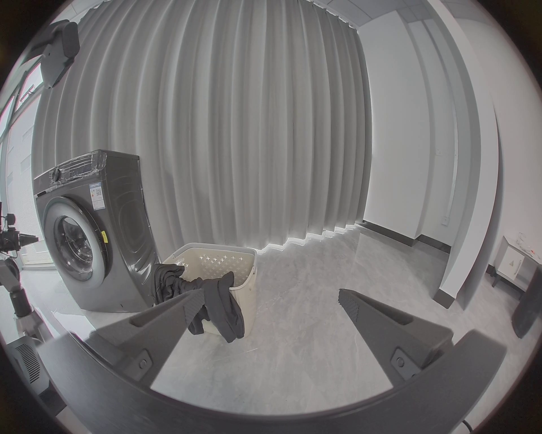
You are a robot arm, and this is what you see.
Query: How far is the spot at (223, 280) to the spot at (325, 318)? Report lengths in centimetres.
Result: 56.6 cm
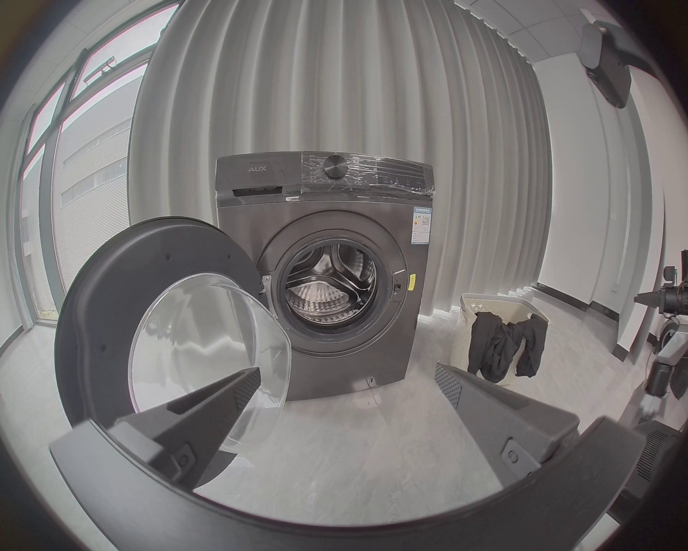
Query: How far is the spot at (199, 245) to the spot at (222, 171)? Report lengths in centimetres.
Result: 24.8 cm
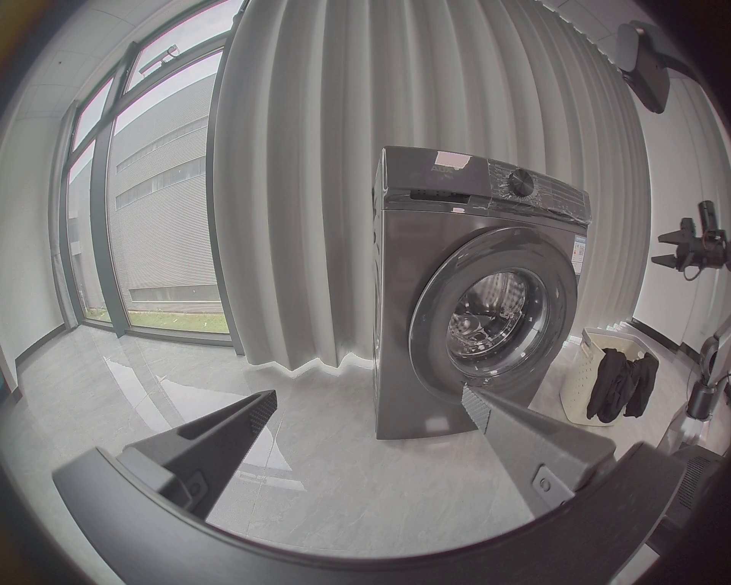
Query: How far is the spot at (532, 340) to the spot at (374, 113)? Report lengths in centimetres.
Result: 94.4 cm
